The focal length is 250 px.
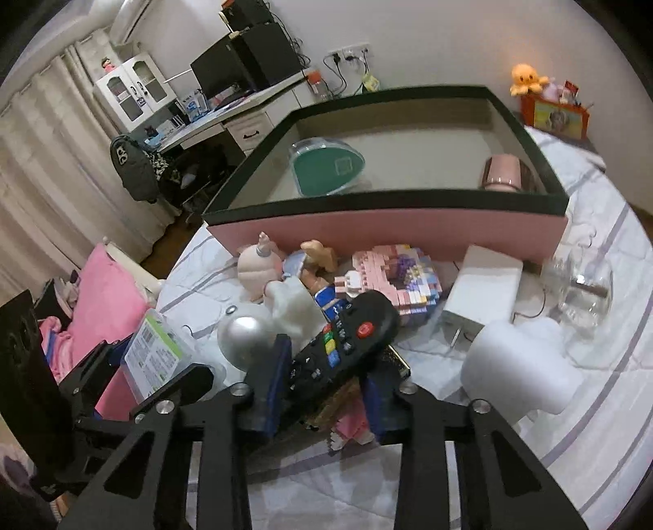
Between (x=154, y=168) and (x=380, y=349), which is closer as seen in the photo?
(x=380, y=349)

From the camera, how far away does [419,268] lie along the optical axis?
0.456 feet

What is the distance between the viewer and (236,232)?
0.671 feet

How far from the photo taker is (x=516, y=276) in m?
0.111

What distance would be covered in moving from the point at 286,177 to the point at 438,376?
0.273 m

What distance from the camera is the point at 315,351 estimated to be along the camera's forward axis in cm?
11.0

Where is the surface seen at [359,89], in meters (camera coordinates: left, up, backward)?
(-0.209, 1.050, -1.091)

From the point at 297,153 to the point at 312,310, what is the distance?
146 mm

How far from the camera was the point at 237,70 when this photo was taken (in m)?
1.078

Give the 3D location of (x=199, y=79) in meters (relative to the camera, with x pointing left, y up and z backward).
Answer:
(0.864, 1.417, -1.197)

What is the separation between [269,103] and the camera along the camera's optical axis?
93.3 centimetres

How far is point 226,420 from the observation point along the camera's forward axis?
0.203 ft

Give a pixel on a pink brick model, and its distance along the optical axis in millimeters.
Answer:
(392, 277), 144 millimeters

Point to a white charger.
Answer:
(486,294)

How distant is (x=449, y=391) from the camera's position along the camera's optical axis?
0.111 meters

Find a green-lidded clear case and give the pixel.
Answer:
[327, 169]

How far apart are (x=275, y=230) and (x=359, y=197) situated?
75 millimetres

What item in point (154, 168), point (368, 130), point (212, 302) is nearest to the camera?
point (212, 302)

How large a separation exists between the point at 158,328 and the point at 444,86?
38.2 cm

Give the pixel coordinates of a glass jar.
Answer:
(584, 290)

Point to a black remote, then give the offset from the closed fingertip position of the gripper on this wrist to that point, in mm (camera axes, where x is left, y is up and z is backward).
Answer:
[339,347], offset (-6, 9, 28)

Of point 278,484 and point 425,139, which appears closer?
point 278,484

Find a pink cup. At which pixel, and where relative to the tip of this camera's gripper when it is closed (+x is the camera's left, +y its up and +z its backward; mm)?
(504,173), offset (-121, 107, 5)
